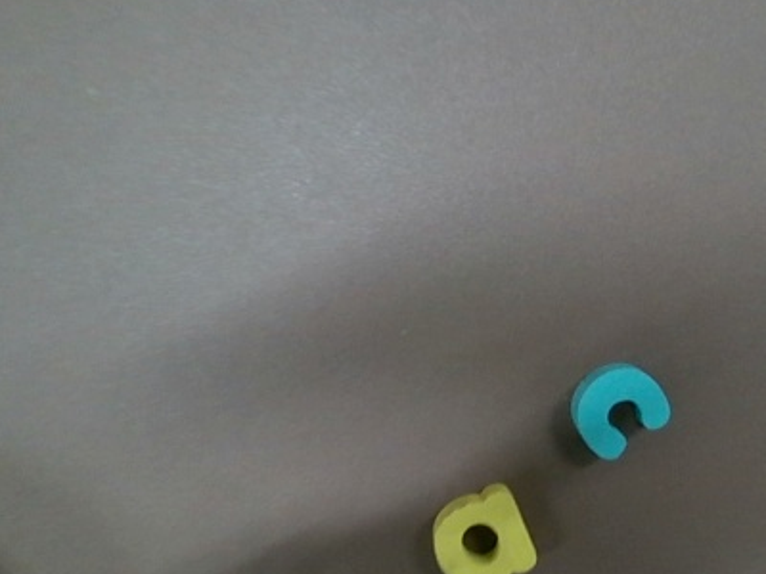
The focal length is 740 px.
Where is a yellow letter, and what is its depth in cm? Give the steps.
Location: (481, 538)
Endpoints: (436, 559), (524, 521)
Apparent span = √((524 - 436)² + (559 - 521)²) = 96 px
Physical span ≈ 2.5 cm
Depth = focal length × physical span / apparent span = 740 × 2.5 / 96 = 19.3 cm
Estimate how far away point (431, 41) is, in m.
0.19
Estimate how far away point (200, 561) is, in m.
0.20
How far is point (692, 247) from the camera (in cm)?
20.0
